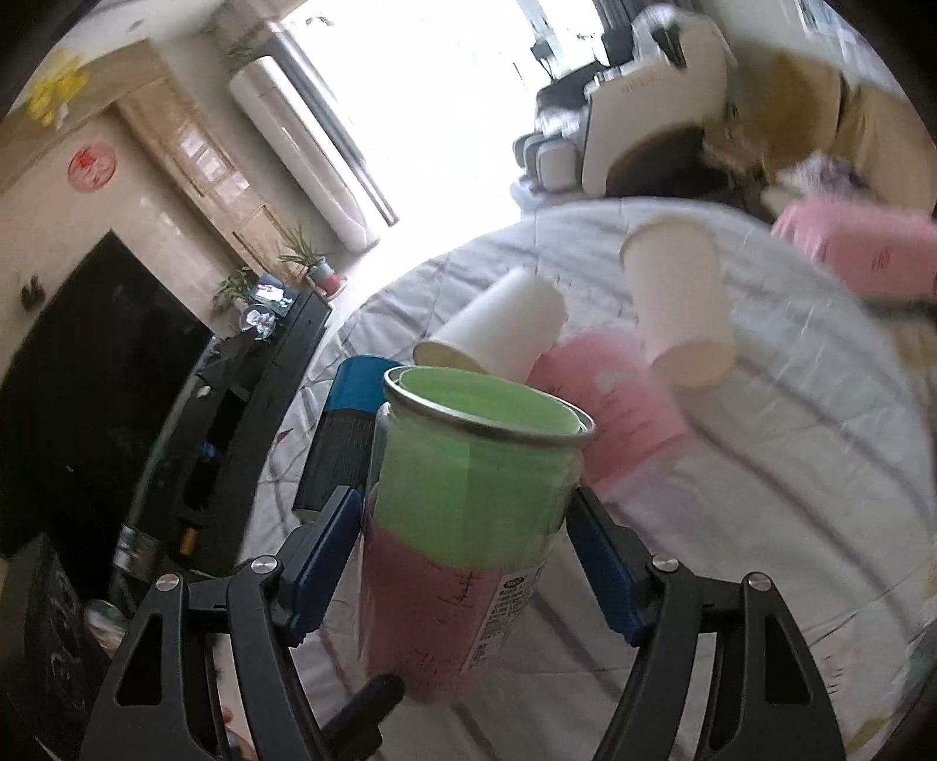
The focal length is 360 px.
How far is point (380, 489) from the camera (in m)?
0.101
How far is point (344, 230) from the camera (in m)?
2.276
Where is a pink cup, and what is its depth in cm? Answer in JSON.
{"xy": [597, 371], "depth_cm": 15.8}
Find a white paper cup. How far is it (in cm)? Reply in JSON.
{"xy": [668, 257], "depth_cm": 17.7}
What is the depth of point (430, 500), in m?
0.091
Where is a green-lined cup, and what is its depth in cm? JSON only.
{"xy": [483, 460], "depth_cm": 8.7}
